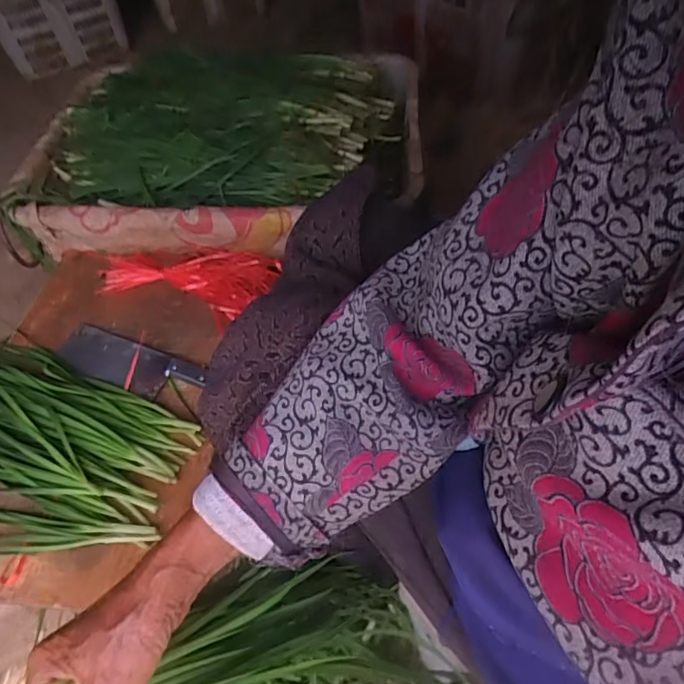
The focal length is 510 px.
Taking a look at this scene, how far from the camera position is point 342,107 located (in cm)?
90.7

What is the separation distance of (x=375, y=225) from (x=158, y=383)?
37.2 centimetres

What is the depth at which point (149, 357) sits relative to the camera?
730 mm

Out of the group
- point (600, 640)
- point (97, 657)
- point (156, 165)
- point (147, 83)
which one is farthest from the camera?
point (147, 83)

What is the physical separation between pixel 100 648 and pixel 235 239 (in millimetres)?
621

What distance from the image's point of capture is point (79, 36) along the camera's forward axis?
211.8cm

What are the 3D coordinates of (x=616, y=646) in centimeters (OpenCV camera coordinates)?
(11.5, 12.8, 21.6)

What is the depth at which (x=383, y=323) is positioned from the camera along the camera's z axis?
0.337 meters

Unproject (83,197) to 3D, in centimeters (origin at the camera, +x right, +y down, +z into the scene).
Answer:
(-42.9, -24.0, 85.5)

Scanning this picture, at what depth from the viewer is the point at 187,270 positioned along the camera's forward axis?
0.793 metres

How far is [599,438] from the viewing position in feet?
0.728

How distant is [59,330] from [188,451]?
1.013ft

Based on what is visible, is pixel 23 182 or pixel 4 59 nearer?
pixel 23 182

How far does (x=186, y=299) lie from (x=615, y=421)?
0.673 m

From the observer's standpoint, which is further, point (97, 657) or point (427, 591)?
point (427, 591)

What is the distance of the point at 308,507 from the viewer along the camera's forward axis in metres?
0.356

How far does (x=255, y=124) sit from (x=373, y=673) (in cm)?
80.8

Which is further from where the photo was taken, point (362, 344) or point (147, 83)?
point (147, 83)

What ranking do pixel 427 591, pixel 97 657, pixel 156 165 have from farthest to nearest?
pixel 156 165 → pixel 427 591 → pixel 97 657

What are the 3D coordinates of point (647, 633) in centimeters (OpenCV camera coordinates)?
(12.3, 11.8, 20.8)

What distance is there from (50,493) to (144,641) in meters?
0.363

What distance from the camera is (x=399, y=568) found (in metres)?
0.397

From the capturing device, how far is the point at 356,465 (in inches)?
14.20
